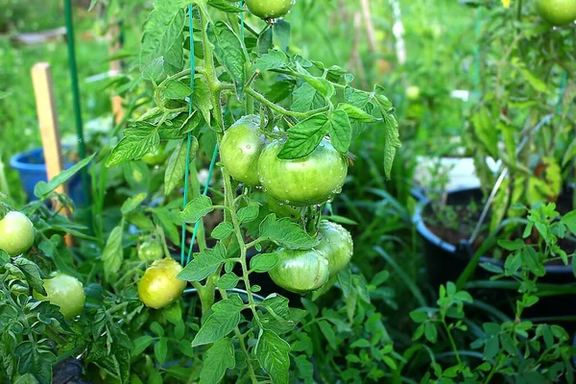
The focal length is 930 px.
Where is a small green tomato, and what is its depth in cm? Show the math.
Pixel: (300, 270)
Edges: (268, 272), (329, 270)
Size in the image = √((329 - 268)² + (272 - 270)²) = 61 px
Physical size ≈ 6.1 cm
Depth = focal length · physical size / size in the image = 930 · 6.1 / 61 = 93.0 cm
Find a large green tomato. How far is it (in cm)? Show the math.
Pixel: (302, 175)
Edges: (260, 175), (346, 174)
Size in the image = √((346 - 260)² + (175 - 174)²) = 86 px
Physical size ≈ 8.1 cm
Depth = focal length · physical size / size in the image = 930 · 8.1 / 86 = 87.6 cm
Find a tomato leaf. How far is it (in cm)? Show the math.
Pixel: (228, 52)
Edges: (216, 22), (241, 96)
Size in the image = √((241 - 216)² + (96 - 22)²) = 78 px
Physical size ≈ 7.6 cm
Depth = focal length · physical size / size in the image = 930 · 7.6 / 78 = 90.6 cm
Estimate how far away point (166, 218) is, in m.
1.144
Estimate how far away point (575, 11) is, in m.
1.246
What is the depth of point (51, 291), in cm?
101.8
